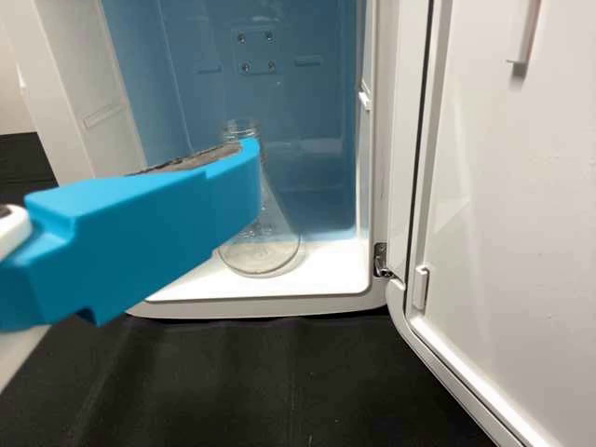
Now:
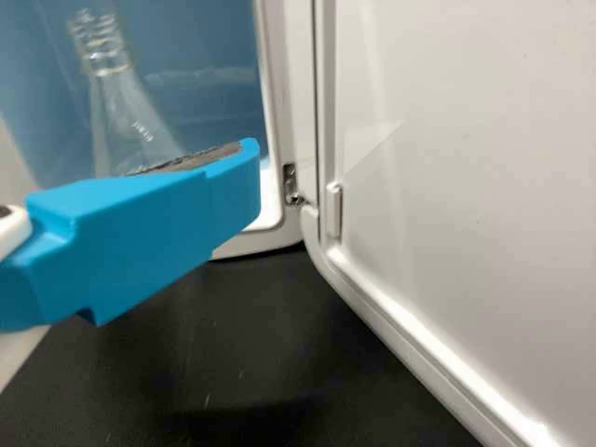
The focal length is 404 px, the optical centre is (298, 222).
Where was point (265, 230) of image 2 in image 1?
[354, 294]
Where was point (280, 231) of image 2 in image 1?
[367, 296]
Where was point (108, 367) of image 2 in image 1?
[227, 401]
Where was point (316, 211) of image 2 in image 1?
[403, 285]
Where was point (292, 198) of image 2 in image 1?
[382, 272]
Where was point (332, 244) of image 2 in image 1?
[416, 314]
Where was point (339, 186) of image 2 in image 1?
[427, 269]
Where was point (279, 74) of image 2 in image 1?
[380, 176]
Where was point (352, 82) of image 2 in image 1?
[445, 194]
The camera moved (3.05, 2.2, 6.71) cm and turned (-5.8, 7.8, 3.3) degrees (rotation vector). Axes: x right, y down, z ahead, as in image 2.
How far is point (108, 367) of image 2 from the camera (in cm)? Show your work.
Same point in image 1: (227, 401)
Lens distortion: small
Without the rotation = (227, 401) rotated by (5.8, -7.8, -3.3) degrees = (182, 364)
Shift in x = 182 − 108 = 74 px
Pixels from centre = 182 − 298 = -116 px
Depth = (focal length × move right − pixels from centre × move ahead) ÷ shift = (404 × 3.05 − (-116) × 6.71) ÷ 74 = (1232.2 − (-778.36)) ÷ 74 = 2010.56 ÷ 74 = 27.2 cm
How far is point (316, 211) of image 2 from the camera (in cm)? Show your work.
Same point in image 1: (403, 285)
Lens distortion: small
Without the rotation = (403, 285) rotated by (5.8, -7.8, -3.3) degrees = (347, 238)
Shift in x = 347 − 316 = 31 px
Pixels from centre = 347 − 298 = 49 px
Depth = (focal length × move right − pixels from centre × move ahead) ÷ shift = (404 × 3.05 − 49 × 6.71) ÷ 31 = (1232.2 − 328.79) ÷ 31 = 903.41 ÷ 31 = 29.1 cm
